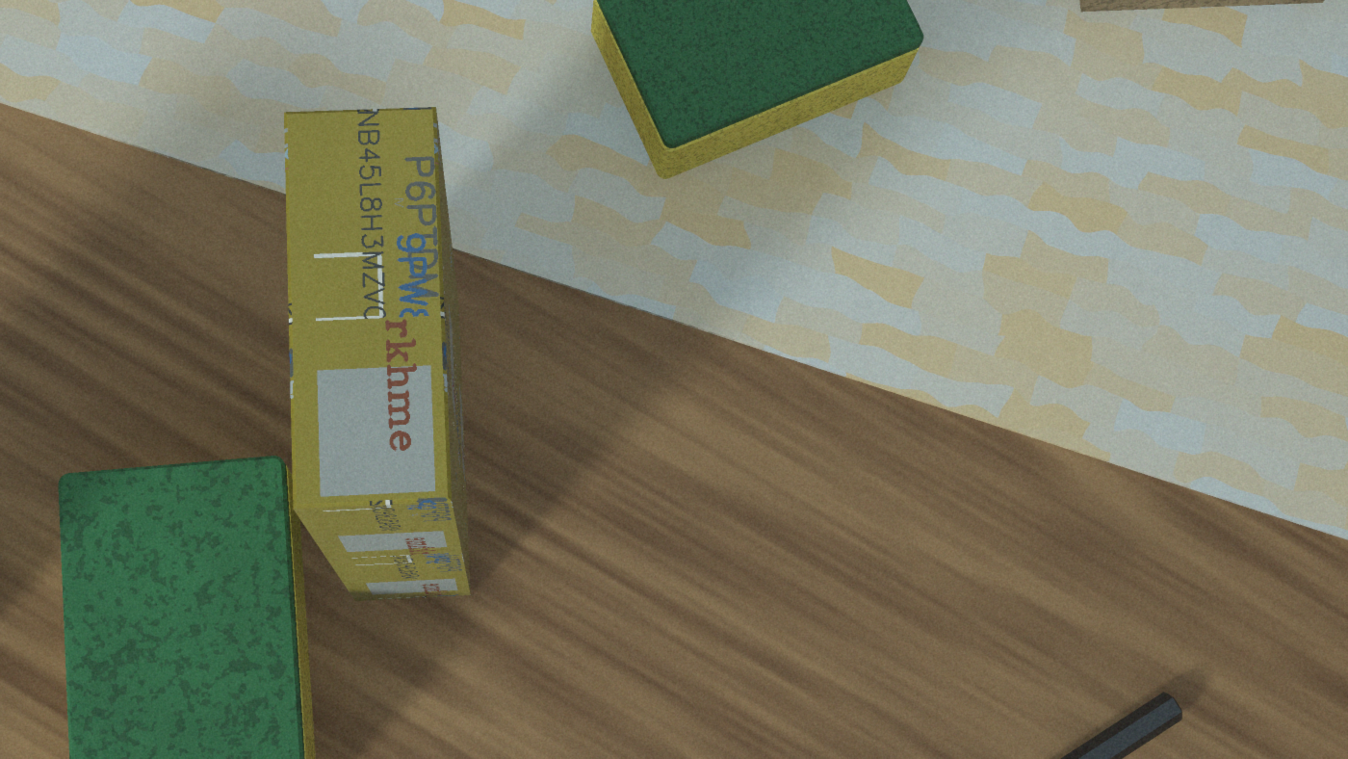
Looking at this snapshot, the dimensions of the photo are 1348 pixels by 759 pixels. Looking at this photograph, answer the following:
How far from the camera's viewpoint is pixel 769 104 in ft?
2.100

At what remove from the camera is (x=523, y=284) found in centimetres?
66.2

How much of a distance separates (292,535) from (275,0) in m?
0.177

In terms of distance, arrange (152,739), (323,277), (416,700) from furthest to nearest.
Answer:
(416,700) → (152,739) → (323,277)

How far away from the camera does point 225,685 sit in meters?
0.591

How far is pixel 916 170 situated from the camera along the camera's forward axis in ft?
2.222

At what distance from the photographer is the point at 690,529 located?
0.650 m

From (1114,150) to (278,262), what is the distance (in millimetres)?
266

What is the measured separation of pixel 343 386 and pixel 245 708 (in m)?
0.158

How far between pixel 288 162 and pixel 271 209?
0.187m

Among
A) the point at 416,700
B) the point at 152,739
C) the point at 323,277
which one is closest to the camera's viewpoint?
the point at 323,277

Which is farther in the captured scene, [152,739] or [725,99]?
[725,99]

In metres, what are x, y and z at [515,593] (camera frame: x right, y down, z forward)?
(-0.048, 0.064, 0.642)

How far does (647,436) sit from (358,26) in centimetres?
15.9

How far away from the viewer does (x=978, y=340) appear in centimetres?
66.7

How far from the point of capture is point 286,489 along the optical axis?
60.5cm

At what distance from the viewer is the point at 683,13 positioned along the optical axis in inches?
25.33

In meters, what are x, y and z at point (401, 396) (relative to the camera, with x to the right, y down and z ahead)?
(-0.060, 0.004, 0.469)

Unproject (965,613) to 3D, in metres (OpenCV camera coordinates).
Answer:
(0.089, 0.071, 0.650)

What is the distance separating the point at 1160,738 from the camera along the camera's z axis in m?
0.646

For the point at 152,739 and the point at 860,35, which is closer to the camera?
the point at 152,739

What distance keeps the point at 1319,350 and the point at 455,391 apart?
0.285 meters

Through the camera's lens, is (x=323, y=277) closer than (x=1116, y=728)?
Yes
